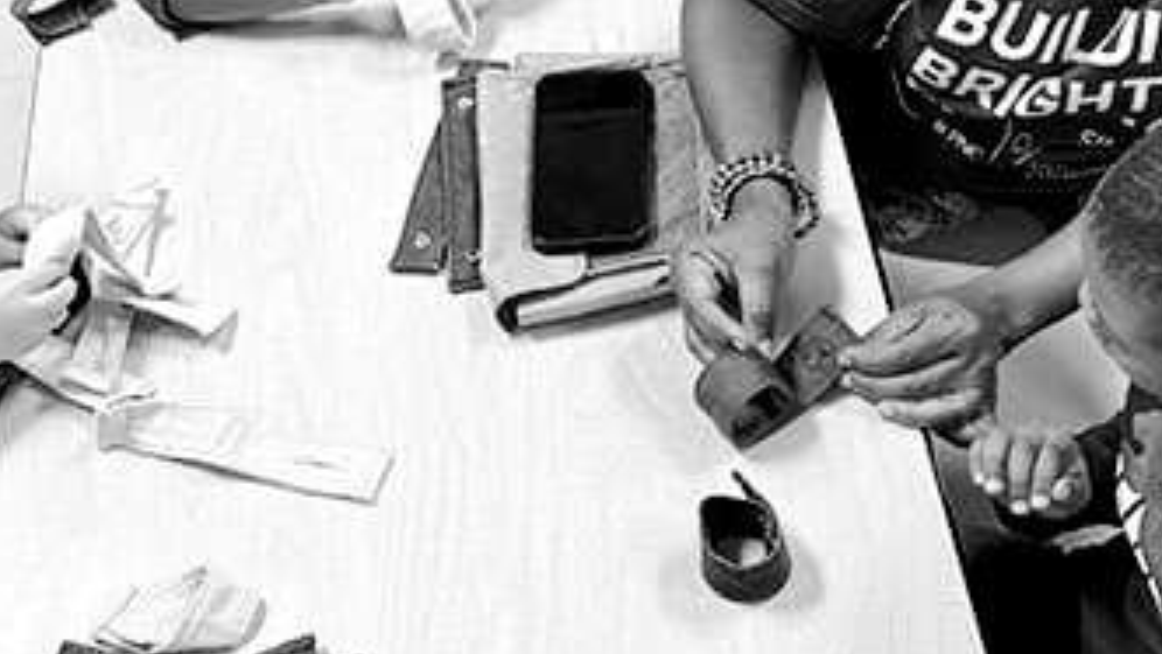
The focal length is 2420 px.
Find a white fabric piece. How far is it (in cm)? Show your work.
Position in the image: (243, 445)
Opposite edges: (99, 414), (383, 480)
Apparent size = sqrt((383 - 99)^2 + (480 - 414)^2) = 292 px
Physical size: about 16.5 cm
Depth = focal length * physical size / apparent size = 2420 * 16.5 / 292 = 136.7 cm
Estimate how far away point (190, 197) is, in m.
1.52
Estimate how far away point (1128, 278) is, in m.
1.16
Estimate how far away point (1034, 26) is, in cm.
140.3
